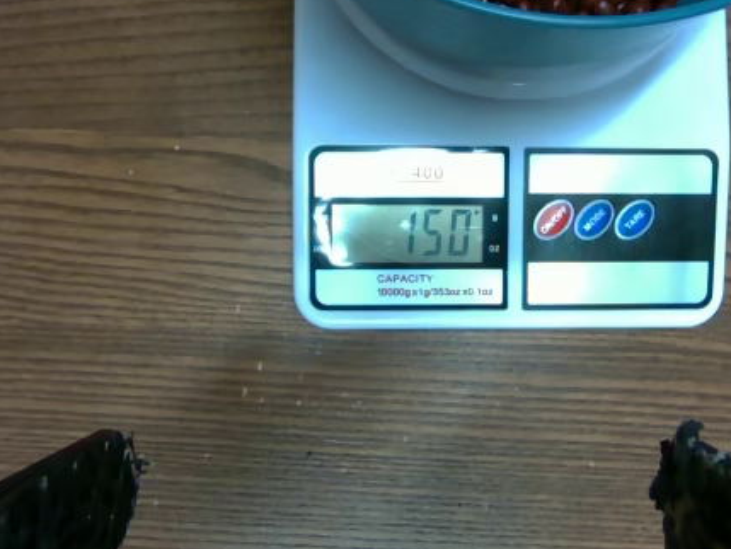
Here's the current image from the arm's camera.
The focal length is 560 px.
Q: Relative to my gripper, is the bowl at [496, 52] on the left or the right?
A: right
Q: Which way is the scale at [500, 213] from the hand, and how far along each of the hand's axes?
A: 3.3 centimetres right, 0.5 centimetres up, 11.0 centimetres forward
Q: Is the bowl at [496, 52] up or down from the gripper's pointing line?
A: up
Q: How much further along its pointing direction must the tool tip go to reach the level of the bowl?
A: 8.0 centimetres
